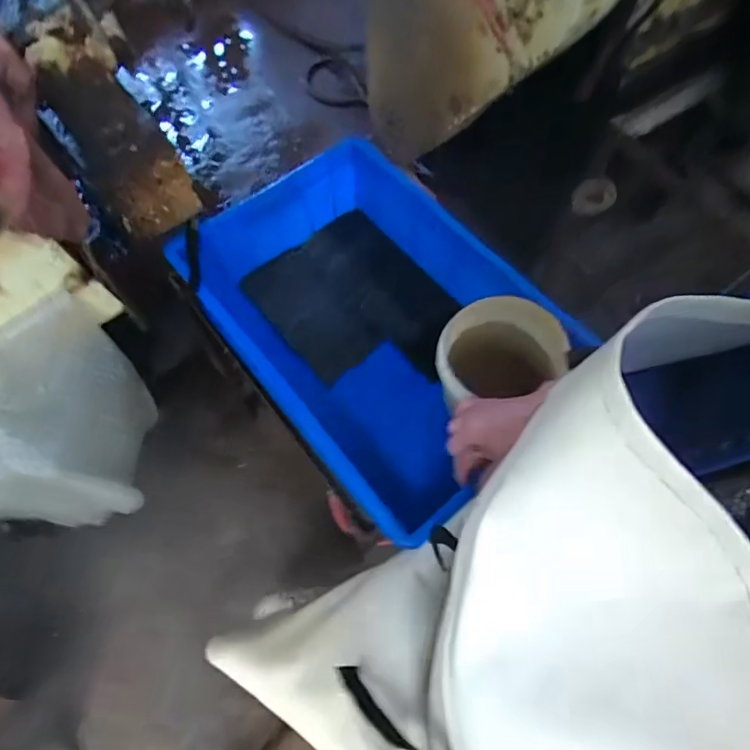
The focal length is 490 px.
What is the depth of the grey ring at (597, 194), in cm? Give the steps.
Edges: (571, 197), (617, 197)
Actual size ≈ 10.3 cm
Size in the image = 617 − 571 = 46 px
Distance = focal length × actual size / size in the image = 490 × 10.3 / 46 = 109.7 cm
